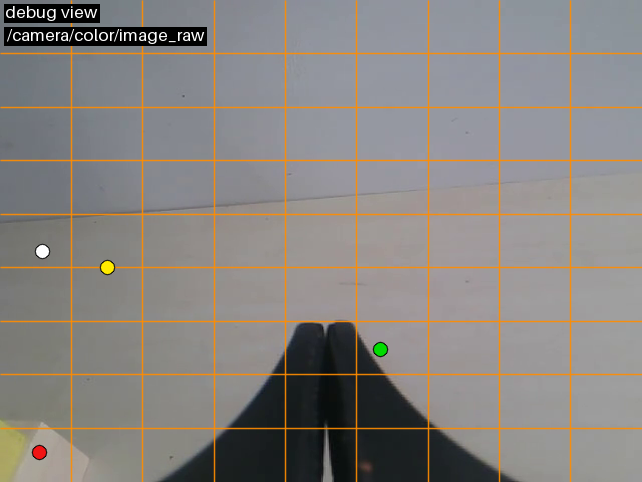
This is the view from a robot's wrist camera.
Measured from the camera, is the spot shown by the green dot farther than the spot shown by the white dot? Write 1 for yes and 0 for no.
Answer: 0
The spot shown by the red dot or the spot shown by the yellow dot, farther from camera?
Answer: The spot shown by the yellow dot, I'd say.
